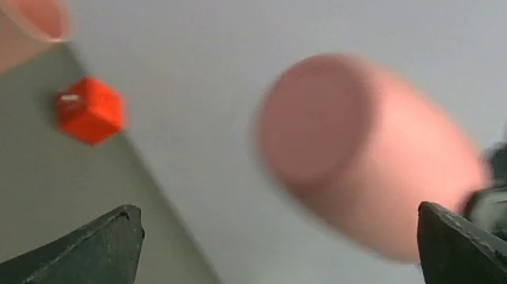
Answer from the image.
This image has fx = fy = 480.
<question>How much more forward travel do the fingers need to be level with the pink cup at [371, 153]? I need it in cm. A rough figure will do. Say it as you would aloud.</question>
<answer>three centimetres</answer>
